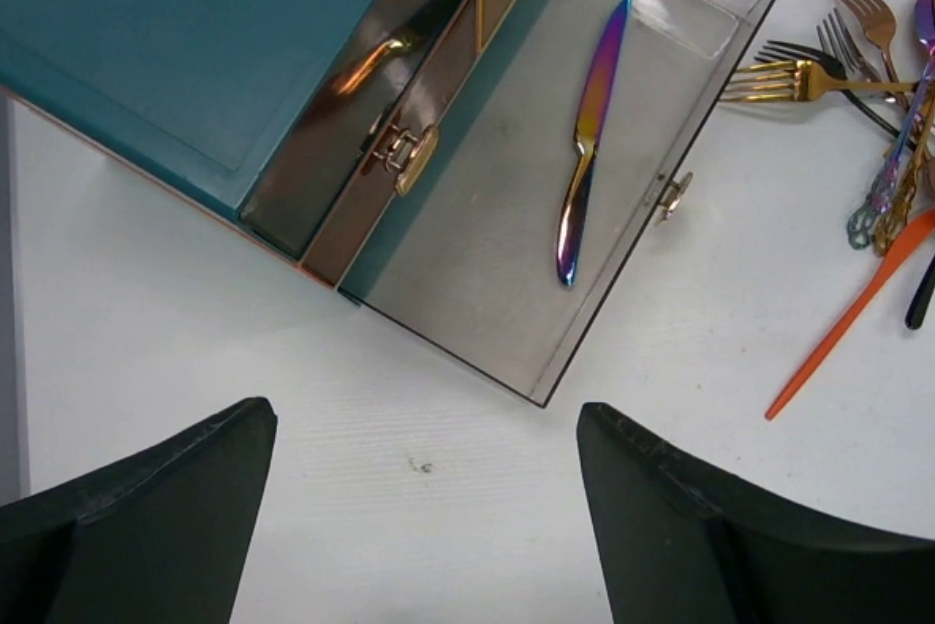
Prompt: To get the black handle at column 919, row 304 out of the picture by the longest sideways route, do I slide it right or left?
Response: Left

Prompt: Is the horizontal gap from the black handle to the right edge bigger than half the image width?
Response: No

